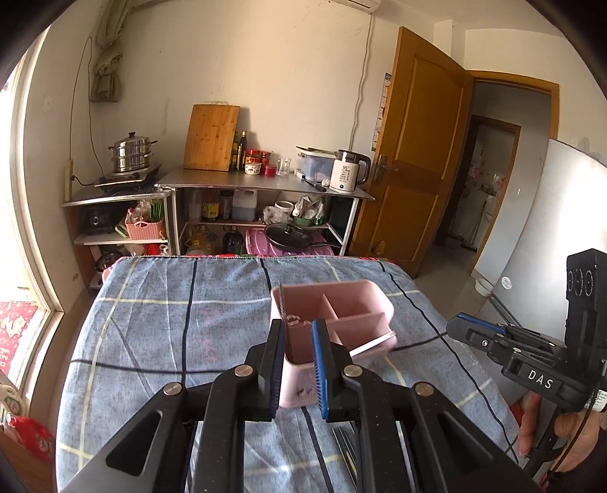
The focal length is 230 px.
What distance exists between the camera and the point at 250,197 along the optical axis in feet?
4.732

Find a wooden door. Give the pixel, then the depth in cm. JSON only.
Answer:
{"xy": [414, 159], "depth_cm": 133.3}

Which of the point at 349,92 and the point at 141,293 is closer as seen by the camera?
the point at 141,293

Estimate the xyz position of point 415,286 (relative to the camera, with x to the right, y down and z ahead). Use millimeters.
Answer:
(321, 59, 595)

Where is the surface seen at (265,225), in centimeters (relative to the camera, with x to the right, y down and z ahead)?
(-23.7, -26.5, 153.6)

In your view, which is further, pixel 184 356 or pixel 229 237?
pixel 229 237

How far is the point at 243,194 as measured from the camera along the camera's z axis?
1.423 meters

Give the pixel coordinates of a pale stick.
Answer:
(370, 346)

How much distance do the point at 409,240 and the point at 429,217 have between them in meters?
0.254

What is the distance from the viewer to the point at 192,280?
1.510ft

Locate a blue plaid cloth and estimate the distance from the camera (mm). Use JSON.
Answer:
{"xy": [159, 334], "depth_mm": 328}

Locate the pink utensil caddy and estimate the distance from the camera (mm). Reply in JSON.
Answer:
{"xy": [364, 303], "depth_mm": 327}

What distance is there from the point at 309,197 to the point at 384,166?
0.520m

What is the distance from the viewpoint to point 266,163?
4.704 ft

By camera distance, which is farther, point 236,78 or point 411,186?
point 411,186

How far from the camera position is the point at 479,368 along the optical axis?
0.350 metres

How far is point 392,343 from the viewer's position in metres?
0.267

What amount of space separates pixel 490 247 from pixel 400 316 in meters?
2.646

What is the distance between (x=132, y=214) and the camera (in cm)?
101.7

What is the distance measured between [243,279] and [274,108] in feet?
4.353

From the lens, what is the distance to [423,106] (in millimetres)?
1116
